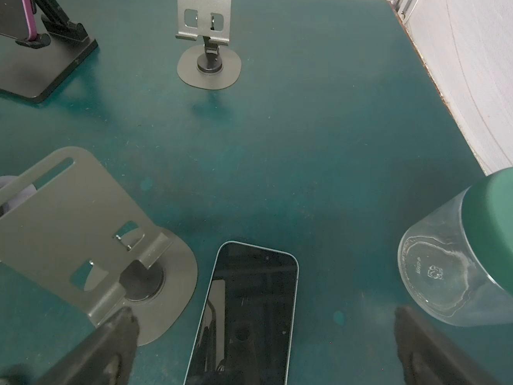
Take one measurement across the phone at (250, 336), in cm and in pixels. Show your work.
Real size ≈ 7.2 cm
Edge pixels: (199, 325), (290, 345)
Size in the image = √((290 − 199)² + (345 − 325)²) = 93 px
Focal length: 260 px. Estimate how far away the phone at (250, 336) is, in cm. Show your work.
Depth = focal length × real size ÷ size in the image = 260 × 7.2 ÷ 93 = 20.1 cm
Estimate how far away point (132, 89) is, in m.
0.320
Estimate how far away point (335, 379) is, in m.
0.197
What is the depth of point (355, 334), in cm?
21.4
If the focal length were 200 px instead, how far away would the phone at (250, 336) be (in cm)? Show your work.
Depth = focal length × real size ÷ size in the image = 200 × 7.2 ÷ 93 = 15.5 cm
